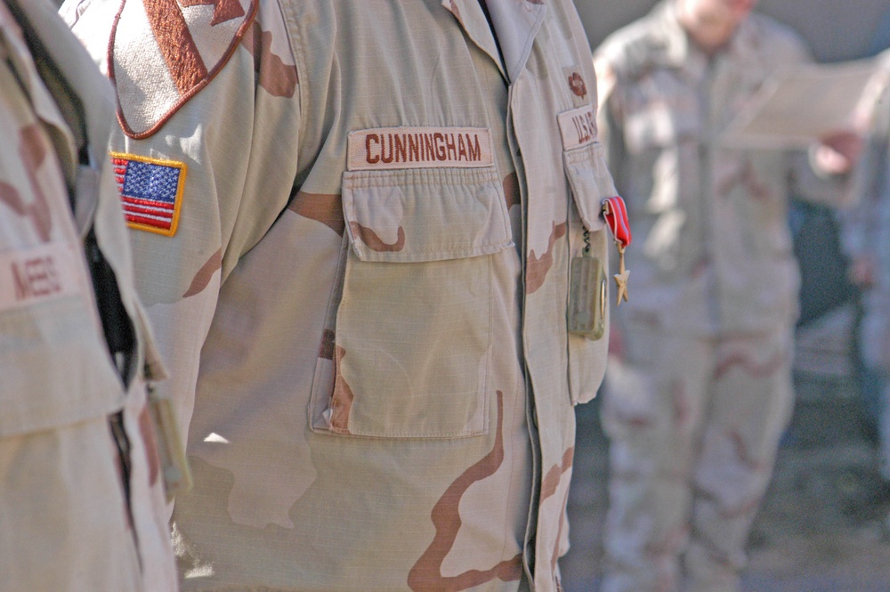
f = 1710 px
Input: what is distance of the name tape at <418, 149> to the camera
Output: 1045 mm
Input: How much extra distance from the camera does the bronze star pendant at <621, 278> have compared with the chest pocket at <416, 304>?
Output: 171 mm
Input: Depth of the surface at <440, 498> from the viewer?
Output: 1061 mm
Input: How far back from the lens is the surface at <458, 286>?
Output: 1056 mm
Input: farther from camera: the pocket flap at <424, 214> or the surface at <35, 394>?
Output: The pocket flap at <424, 214>
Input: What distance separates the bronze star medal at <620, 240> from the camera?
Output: 1187 mm
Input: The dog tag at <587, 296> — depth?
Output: 1159 mm
